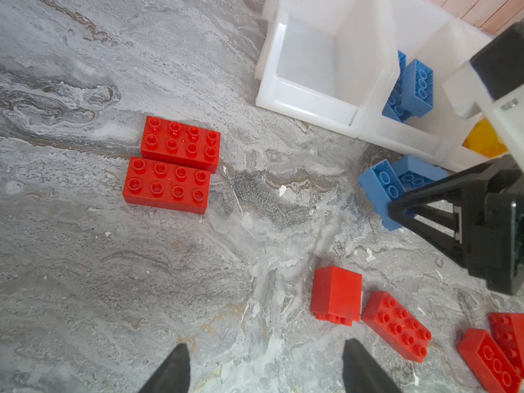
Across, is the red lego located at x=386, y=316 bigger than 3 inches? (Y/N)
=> N
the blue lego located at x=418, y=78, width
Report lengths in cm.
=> 4 centimeters
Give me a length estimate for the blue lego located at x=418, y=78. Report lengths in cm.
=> 7 centimeters
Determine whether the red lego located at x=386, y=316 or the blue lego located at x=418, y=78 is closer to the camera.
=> the red lego
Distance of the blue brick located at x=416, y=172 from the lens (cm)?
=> 29 centimeters
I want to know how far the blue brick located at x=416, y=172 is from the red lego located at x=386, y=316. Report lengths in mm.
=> 158 millimeters
